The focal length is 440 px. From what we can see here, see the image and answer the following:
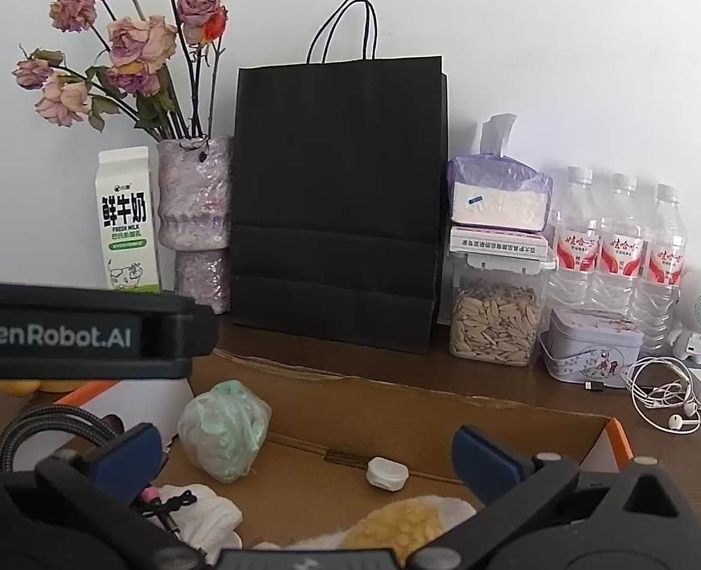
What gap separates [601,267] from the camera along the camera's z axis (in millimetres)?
484

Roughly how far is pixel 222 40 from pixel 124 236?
33.1cm

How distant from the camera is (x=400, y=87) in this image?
441 mm

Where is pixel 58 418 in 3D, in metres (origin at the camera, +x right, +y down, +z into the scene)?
(-0.166, 0.074, 0.207)

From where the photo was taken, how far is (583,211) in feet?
1.598

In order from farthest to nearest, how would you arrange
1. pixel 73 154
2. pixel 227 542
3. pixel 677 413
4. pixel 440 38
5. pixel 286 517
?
1. pixel 73 154
2. pixel 440 38
3. pixel 677 413
4. pixel 286 517
5. pixel 227 542

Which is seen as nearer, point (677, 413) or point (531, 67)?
point (677, 413)

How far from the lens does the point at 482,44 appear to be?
49.7cm

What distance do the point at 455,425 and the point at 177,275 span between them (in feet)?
1.489

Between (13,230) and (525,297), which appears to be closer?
(525,297)

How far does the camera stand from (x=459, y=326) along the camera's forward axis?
481 millimetres

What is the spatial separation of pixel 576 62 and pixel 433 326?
38.9 cm

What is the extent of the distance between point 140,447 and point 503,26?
59.3 centimetres

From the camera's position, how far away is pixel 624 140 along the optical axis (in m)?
0.474

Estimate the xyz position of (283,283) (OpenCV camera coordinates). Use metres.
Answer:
(-0.081, -0.002, 0.537)

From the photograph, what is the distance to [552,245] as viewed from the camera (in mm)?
514

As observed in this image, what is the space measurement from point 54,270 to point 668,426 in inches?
42.24

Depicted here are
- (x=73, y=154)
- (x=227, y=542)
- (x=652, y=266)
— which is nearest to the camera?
(x=227, y=542)

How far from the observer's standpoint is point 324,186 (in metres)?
0.497

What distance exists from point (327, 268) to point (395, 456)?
26.6cm

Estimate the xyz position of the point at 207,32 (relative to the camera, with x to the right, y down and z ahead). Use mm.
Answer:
(-131, -248, 367)

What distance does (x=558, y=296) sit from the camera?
0.498 meters

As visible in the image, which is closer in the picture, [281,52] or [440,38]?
[440,38]
